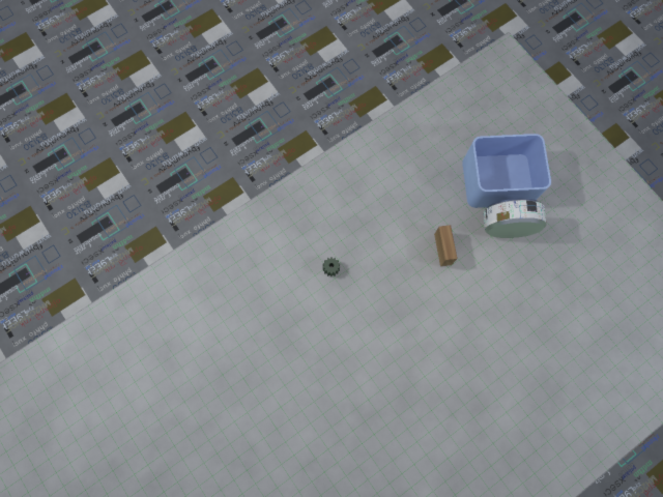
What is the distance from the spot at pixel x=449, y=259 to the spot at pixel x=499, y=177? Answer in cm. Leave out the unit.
17
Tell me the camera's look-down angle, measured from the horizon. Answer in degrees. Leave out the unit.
74
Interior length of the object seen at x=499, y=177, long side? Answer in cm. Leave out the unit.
10
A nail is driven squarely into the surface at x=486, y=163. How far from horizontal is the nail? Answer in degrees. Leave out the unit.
90
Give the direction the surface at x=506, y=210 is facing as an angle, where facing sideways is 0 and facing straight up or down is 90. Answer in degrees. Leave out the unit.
57
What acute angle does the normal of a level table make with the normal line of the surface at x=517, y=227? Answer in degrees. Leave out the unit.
89
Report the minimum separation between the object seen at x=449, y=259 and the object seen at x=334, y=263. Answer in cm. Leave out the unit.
15
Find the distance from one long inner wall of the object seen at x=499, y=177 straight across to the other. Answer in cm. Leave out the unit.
8
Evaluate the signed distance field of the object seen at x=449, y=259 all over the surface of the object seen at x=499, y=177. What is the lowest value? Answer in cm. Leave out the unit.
6
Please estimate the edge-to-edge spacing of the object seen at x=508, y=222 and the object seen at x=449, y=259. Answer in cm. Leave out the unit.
5
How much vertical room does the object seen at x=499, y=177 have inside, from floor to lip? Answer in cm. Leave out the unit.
7
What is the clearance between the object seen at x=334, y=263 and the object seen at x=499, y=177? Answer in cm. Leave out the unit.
22
